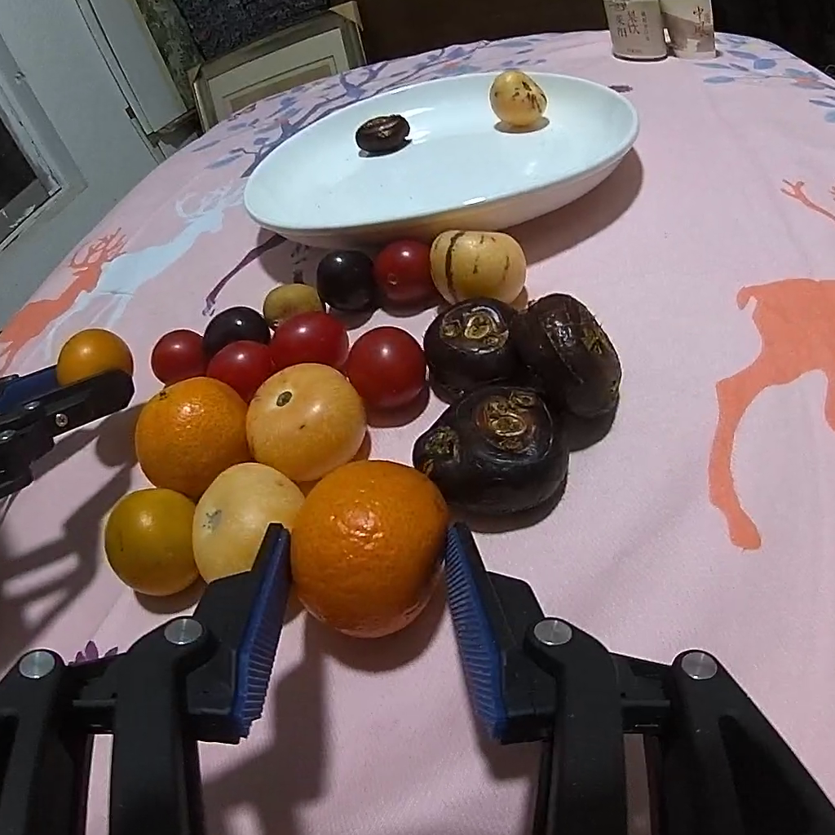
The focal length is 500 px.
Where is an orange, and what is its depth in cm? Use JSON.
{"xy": [368, 530], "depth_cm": 10.9}
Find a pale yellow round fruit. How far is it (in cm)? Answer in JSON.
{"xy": [246, 497], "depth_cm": 14.0}
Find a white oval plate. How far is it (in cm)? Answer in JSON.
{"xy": [464, 173], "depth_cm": 28.5}
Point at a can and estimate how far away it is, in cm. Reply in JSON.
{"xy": [645, 37], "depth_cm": 36.8}
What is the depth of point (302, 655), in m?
0.135
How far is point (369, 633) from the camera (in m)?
0.114
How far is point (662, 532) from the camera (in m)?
0.122
